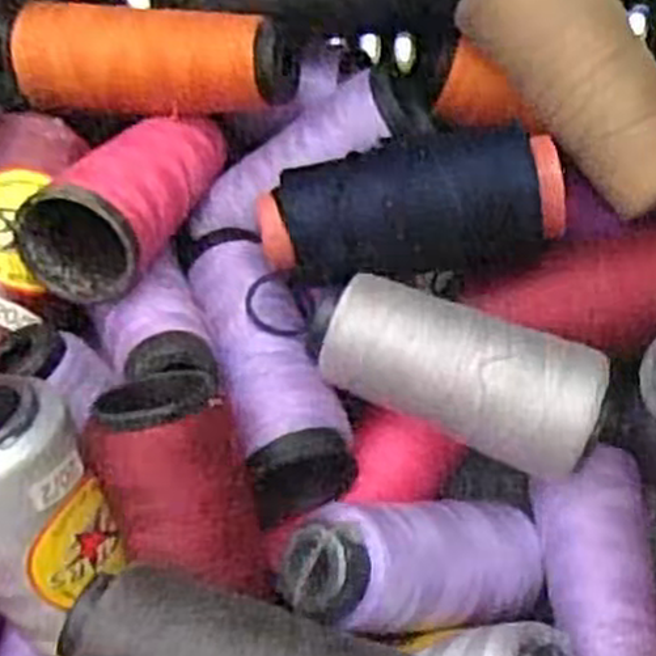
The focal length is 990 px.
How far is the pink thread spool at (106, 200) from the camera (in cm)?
38.0
